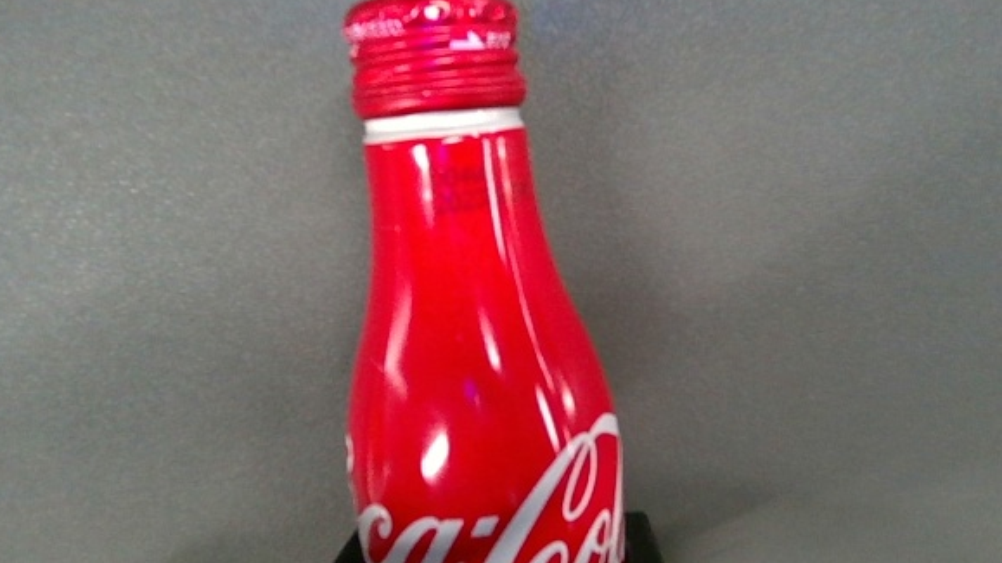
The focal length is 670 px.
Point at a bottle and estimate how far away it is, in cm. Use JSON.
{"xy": [485, 447], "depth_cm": 10.4}
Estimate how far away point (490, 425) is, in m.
0.10
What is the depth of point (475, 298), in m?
0.10
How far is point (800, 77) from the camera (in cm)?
13.9
